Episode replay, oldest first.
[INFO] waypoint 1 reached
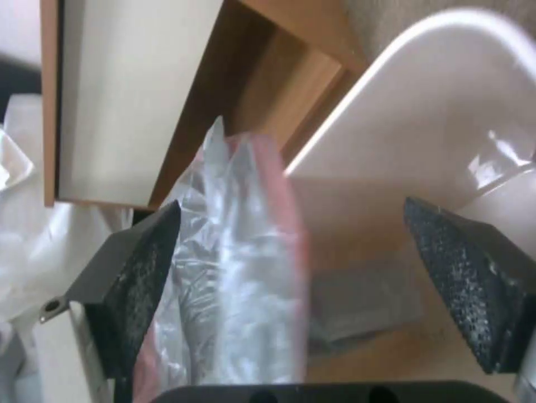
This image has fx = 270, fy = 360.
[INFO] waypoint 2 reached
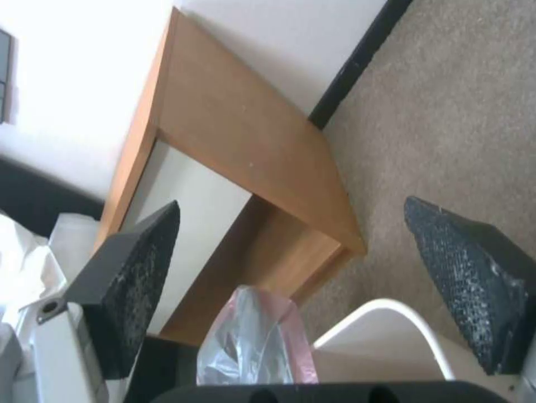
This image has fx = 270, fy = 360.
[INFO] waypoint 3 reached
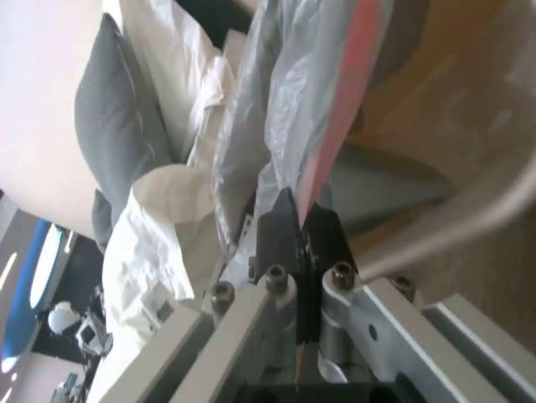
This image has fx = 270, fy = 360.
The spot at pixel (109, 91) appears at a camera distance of 622mm.
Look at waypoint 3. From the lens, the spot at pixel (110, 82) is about 621mm away.
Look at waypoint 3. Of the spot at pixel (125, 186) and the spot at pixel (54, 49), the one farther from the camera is the spot at pixel (54, 49).
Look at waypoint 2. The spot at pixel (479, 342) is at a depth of 83mm.
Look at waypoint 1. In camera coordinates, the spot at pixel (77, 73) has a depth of 330mm.
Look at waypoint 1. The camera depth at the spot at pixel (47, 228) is 511mm.
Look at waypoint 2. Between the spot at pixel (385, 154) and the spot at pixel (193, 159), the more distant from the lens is the spot at pixel (385, 154).
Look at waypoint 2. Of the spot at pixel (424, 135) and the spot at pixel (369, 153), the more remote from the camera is the spot at pixel (369, 153).
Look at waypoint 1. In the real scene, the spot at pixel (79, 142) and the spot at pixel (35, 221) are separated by 218mm, point to point.
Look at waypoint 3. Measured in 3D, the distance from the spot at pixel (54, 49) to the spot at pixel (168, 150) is 655mm.
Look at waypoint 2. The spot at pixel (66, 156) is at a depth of 689mm.
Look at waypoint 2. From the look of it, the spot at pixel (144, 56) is 595mm from the camera.
